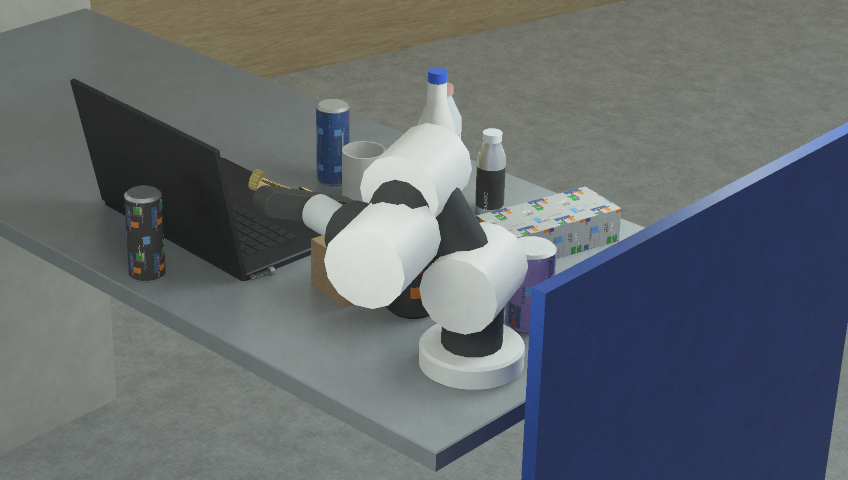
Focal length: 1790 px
Compute the norm of the vector from the surface at column 456, row 339 to the box near column 563, row 220. (in m) -> ~0.40 metres
Does the gap between the lens and the box near column 563, row 220 exceed 6 metres? Reply YES or NO. -> NO
I'd like the distance from the camera to the can near column 145, row 233. (in m) -> ~2.54 metres
For this image, determine the depth of the surface at column 244, row 187. (in m) -> ~2.85 metres
So how far away from us is the surface at column 60, row 259 in this picture? (in m) -> ~2.66 metres
Which is closer to where the photo was taken from, the surface at column 764, row 230 or the bottle near column 490, row 173? -> the surface at column 764, row 230
